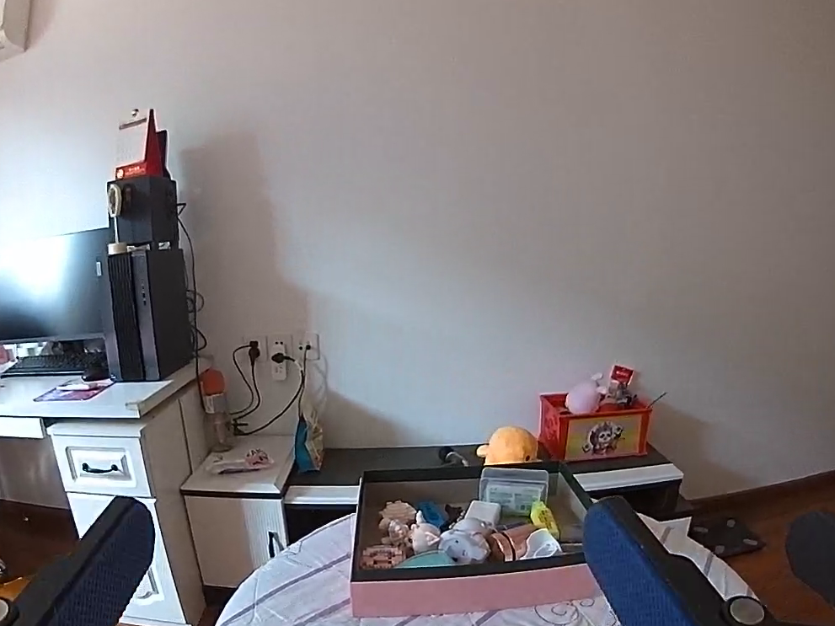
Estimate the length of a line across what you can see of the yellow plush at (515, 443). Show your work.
Real size ≈ 17.4 cm
Endpoints: (479, 447), (537, 442)
Size in the image = √((537 − 479)² + (447 − 442)²) = 58 px
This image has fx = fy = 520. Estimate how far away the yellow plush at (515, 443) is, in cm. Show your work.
Distance from the camera = focal length × real size / size in the image = 520 × 17.4 / 58 = 156.0 cm
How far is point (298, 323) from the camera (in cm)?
168.7
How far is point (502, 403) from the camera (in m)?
1.70
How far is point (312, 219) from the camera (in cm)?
163.0
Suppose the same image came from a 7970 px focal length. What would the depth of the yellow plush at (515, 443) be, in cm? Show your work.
Distance from the camera = focal length × real size / size in the image = 7970 × 17.4 / 58 = 2391.0 cm
